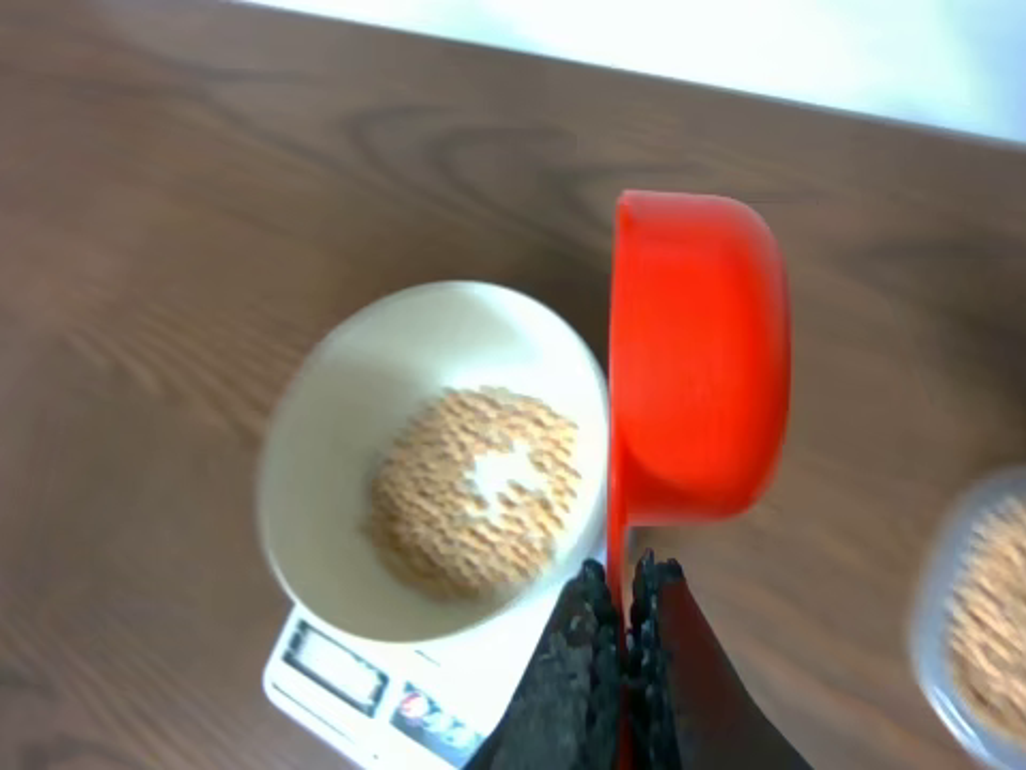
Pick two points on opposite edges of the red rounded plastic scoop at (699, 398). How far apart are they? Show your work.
Physical size ≈ 2.6 cm
Opposite edges: (609, 397), (786, 400)
Size in the image = √((786 - 609)² + (400 - 397)²) = 177 px
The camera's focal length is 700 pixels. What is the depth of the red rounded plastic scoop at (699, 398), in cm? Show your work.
Depth = focal length × physical size / size in the image = 700 × 2.6 / 177 = 10.3 cm
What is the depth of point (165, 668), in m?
0.41
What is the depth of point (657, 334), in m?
0.10
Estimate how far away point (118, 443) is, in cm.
48.1
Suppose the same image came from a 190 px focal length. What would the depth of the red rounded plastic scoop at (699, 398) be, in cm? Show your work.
Depth = focal length × physical size / size in the image = 190 × 2.6 / 177 = 2.8 cm
